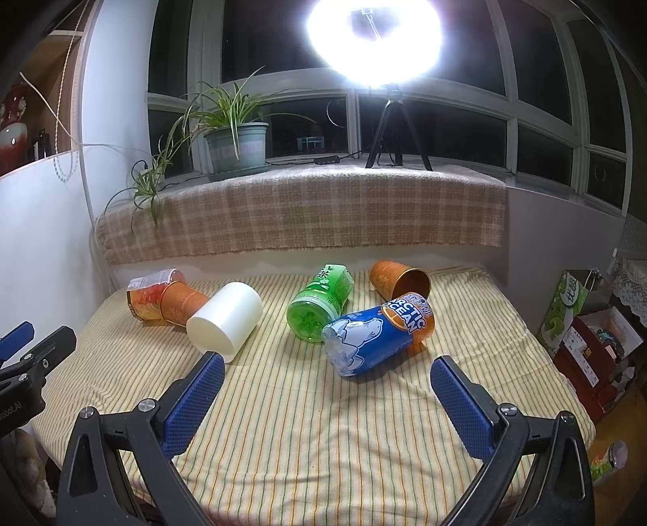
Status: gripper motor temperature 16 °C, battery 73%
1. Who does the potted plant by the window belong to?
I can't tell who owns the plant from a photo.
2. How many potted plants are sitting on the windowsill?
One.
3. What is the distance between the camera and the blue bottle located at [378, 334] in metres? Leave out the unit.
0.25
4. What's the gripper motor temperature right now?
The gripper motor temperature is 16 °C.
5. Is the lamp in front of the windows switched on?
Yes, it's on.
